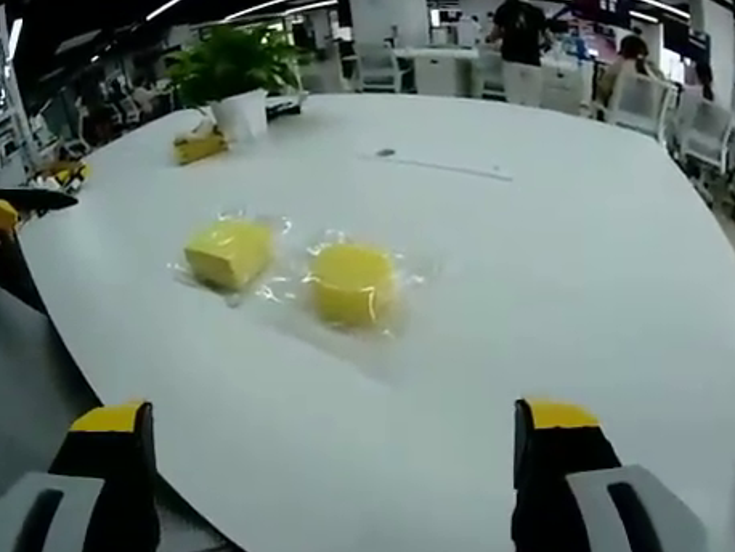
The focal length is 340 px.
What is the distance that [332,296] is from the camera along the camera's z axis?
0.29 metres

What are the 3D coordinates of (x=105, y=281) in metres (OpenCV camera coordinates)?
(-0.373, 0.014, 0.381)

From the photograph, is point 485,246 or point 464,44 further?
point 464,44

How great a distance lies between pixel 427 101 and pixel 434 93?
2246mm

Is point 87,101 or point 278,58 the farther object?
point 87,101

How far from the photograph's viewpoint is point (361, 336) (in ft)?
0.96

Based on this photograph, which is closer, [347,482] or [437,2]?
[347,482]

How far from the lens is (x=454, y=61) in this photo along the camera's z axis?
2578mm

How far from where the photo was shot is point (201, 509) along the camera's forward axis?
0.568 feet

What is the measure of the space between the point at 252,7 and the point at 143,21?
1869 millimetres

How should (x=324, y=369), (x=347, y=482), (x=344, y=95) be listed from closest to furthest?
1. (x=347, y=482)
2. (x=324, y=369)
3. (x=344, y=95)

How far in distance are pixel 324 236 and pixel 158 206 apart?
1.262ft

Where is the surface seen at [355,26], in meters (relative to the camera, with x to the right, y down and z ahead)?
(-0.092, -4.068, 4.470)

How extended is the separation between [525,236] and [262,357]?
32.1cm

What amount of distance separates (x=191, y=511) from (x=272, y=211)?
0.41m

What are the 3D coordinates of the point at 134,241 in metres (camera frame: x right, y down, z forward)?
(-0.381, -0.053, 0.460)

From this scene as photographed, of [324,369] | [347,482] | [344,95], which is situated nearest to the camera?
[347,482]

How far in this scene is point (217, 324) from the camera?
1.023ft

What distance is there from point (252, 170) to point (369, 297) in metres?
0.47

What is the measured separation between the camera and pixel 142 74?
3811mm

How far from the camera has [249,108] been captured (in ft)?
2.47

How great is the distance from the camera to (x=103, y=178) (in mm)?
802

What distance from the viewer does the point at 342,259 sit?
1.018 feet
